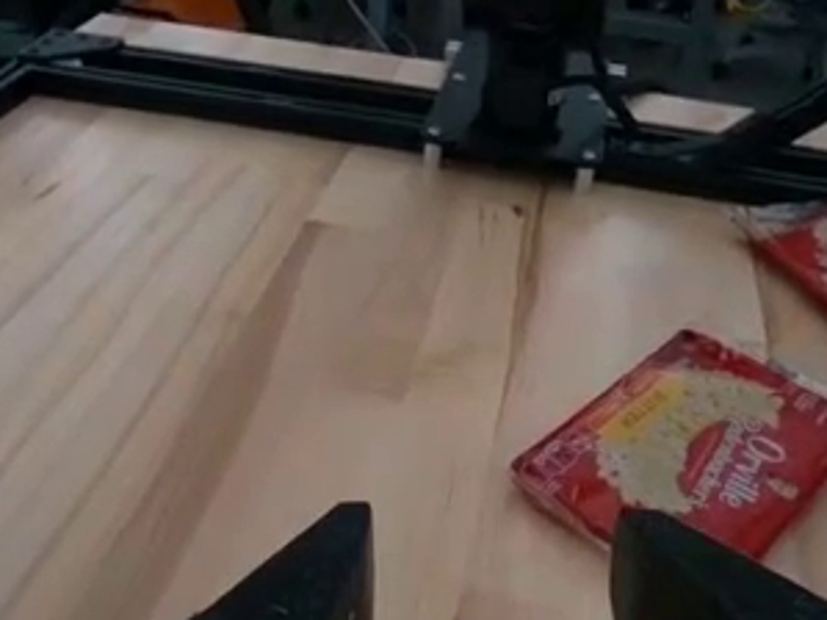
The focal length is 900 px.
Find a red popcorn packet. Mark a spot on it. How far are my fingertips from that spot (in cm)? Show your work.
Where the fingertips would meet: at (503, 550), depth ≈ 11.0 cm
Red popcorn packet: at (712, 441), depth ≈ 41.9 cm
Forward = object depth - fingertip depth = 41.9 - 11.0 = 30.9 cm
Right of the fingertips ≈ 12.6 cm
Down from the fingertips ≈ 0.3 cm
Total distance = sqrt(forward^2 + right^2 + down^2) = sqrt(30.9^2 + 12.6^2 + 0.3^2) = 33.4 cm
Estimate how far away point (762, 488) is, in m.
0.397
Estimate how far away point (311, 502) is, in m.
0.389
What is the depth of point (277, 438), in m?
0.419
